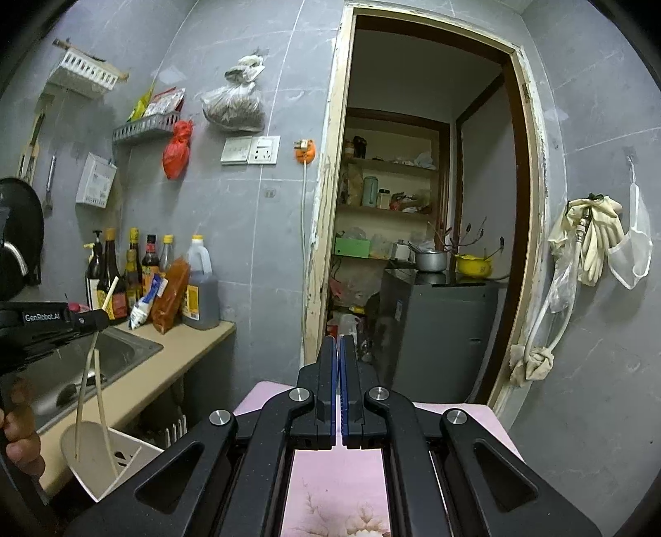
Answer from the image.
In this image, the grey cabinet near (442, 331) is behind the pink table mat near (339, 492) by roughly 83.4 centimeters.
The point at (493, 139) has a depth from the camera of 107.6 centimeters.
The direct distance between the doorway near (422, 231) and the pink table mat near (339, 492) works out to 197.7 centimeters.
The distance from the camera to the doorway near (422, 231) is 195.1 centimeters.
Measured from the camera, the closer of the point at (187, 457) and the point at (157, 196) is the point at (187, 457).
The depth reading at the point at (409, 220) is 194.3 centimeters.
